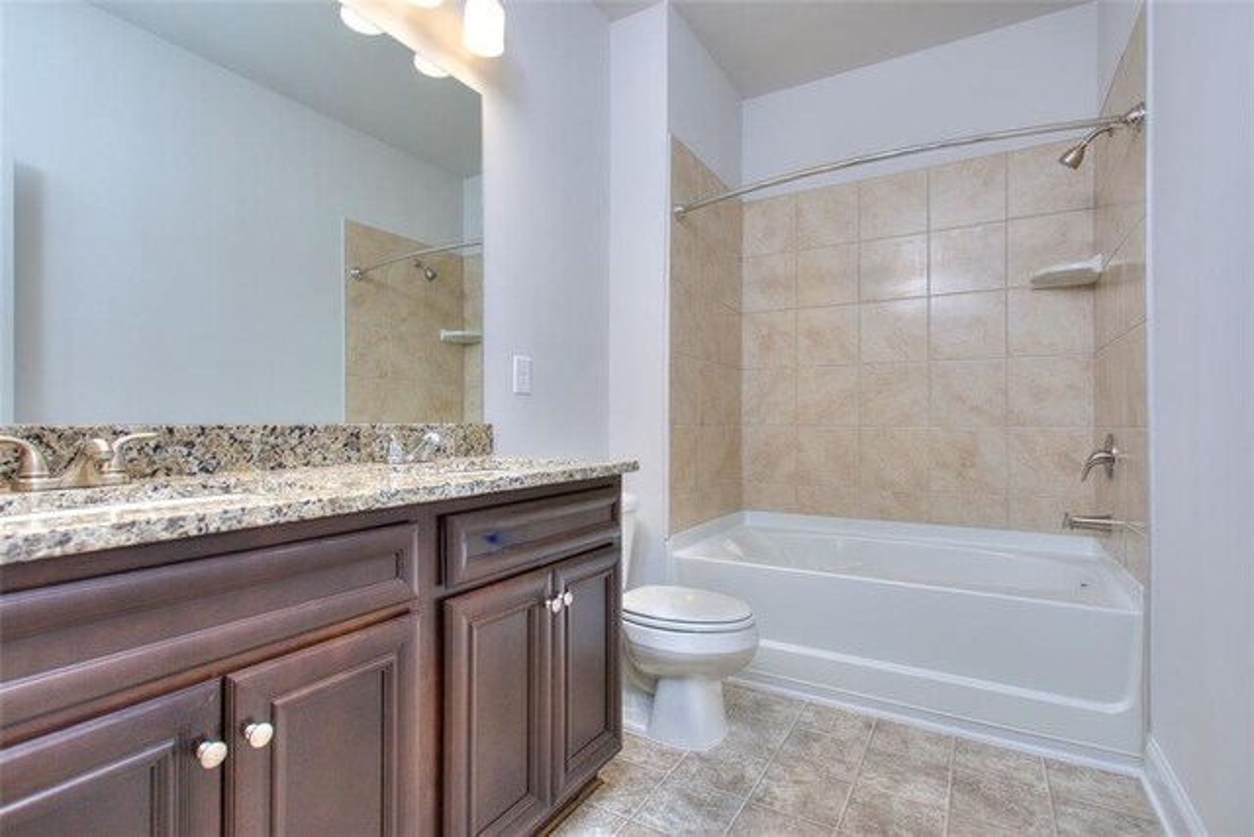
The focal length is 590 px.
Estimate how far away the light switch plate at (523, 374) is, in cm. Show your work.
Edge pixels: (522, 355), (522, 395)
Actual size ~ 12.9 cm
Apparent size = 395 - 355 = 40 px
Depth = focal length * actual size / apparent size = 590 * 12.9 / 40 = 190.3 cm
